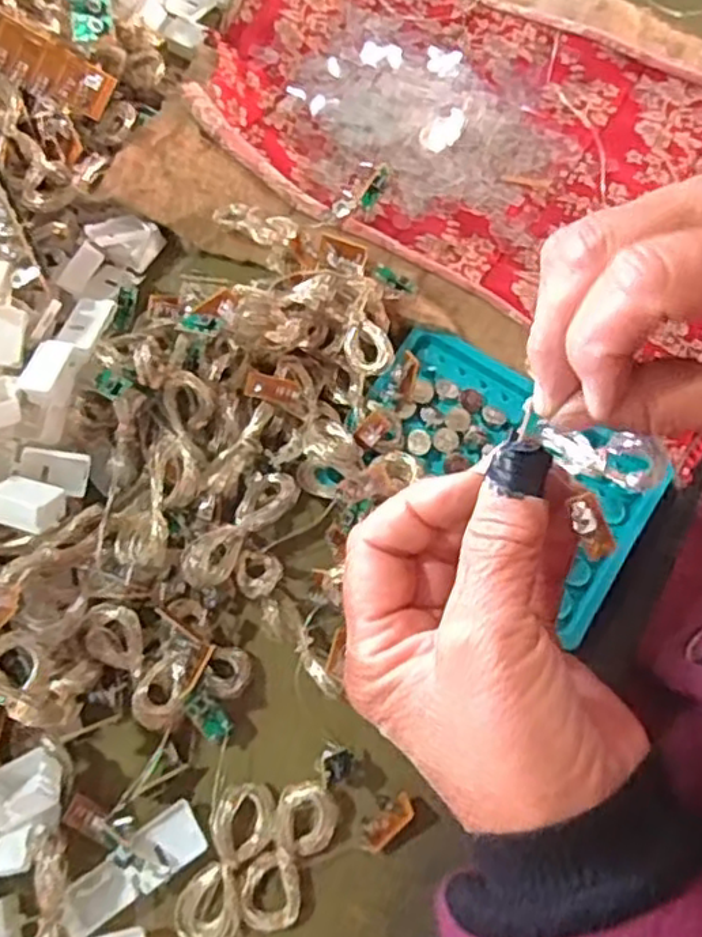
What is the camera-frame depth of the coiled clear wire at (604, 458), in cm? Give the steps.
Opposite edges: (538, 437), (668, 468)
True size across the line of sight ≈ 4.7 cm
Size in the image = sqrt((668 - 538)^2 + (468 - 437)^2) = 134 px
Focal length ≈ 790 px
Distance = focal length * true size / size in the image = 790 * 4.7 / 134 = 27.7 cm
